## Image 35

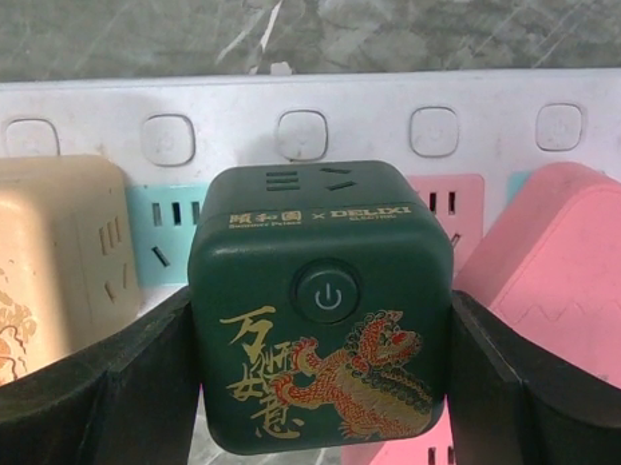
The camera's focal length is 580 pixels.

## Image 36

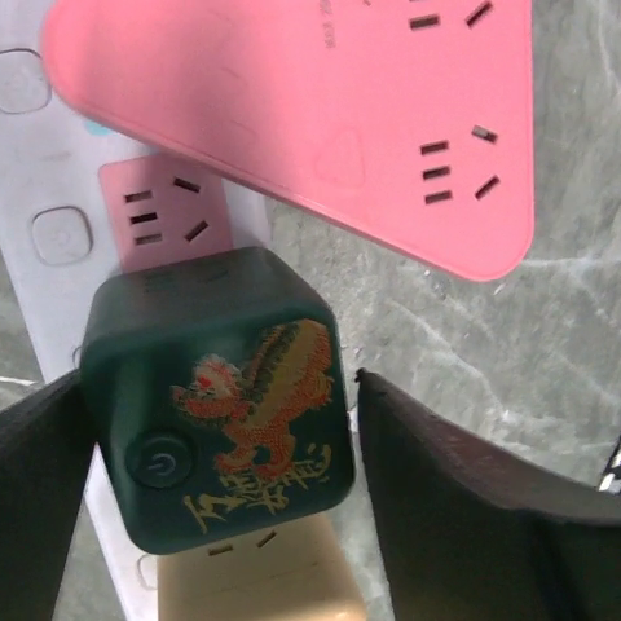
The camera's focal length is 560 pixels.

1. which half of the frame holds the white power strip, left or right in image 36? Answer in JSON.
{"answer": "left"}
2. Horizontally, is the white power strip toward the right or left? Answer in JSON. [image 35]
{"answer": "right"}
